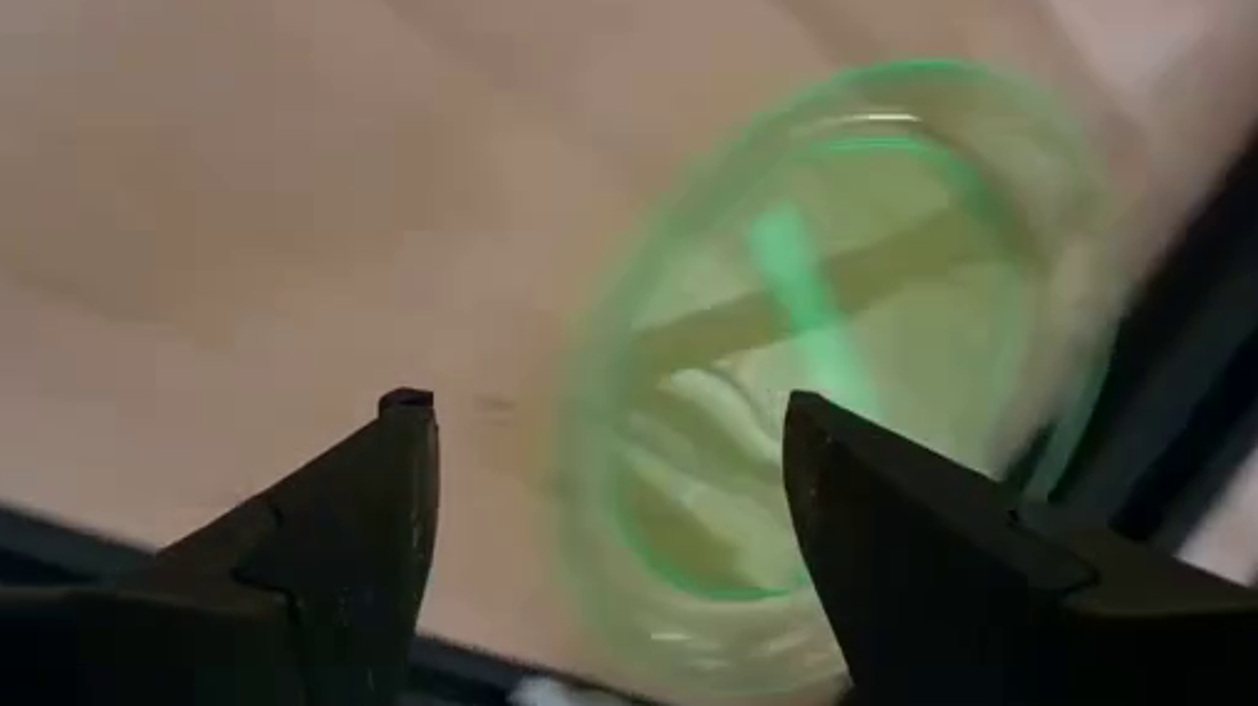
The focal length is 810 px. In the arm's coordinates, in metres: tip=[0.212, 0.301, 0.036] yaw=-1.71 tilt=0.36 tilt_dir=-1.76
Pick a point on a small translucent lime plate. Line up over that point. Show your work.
Small translucent lime plate: at (848, 330)
Where the gripper would land: (512, 292)
Error right in the picture ≈ 0.080 m
Error up in the picture ≈ -0.020 m
Picture right, in the arm's axes = (cos(yaw), sin(yaw)) = (cos(-1.71), sin(-1.71)) = (-0.139, -0.990)
Picture up, in the arm's axes = (-sin(yaw), cos(yaw)) = (0.990, -0.139)
Move = error right · picture right + error up · picture up = 0.080 · (-0.139, -0.990) + (-0.020) · (0.990, -0.139) = (-0.031, -0.076) m
Goal = tip + move = (0.212, 0.301) + (-0.031, -0.076) = (0.181, 0.225) m
Distance to move = √((-0.031)² + (-0.076)²) = 0.082 m
Lined up before moving (within 0.02 m)? 0.082 ≥ 0.02, so no
